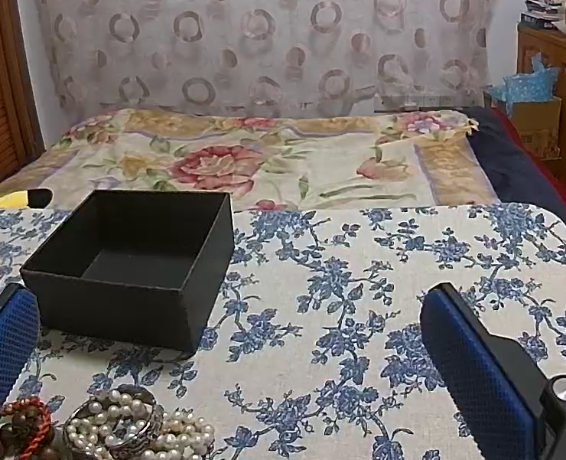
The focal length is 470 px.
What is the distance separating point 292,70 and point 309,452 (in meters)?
2.07

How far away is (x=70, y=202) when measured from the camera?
104.6 cm

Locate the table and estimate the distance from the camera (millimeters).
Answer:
(366, 318), 333 millimeters

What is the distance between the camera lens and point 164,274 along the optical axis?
15.25 inches

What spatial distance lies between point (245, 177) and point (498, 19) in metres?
1.62

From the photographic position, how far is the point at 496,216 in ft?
1.40

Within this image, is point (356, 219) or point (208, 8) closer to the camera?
point (356, 219)

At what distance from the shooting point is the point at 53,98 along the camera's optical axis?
2204 mm

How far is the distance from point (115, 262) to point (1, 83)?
1.17m

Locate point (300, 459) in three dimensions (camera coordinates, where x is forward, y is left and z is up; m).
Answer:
(0.239, -0.013, -0.127)

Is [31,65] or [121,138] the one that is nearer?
[121,138]

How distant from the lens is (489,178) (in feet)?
3.62

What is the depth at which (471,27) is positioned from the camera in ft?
6.36

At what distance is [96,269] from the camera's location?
0.39 m

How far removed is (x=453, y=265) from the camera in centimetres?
37.3

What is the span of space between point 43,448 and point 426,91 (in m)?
2.21

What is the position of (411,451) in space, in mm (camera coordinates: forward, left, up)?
(237, -73, -125)

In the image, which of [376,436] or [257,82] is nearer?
[376,436]
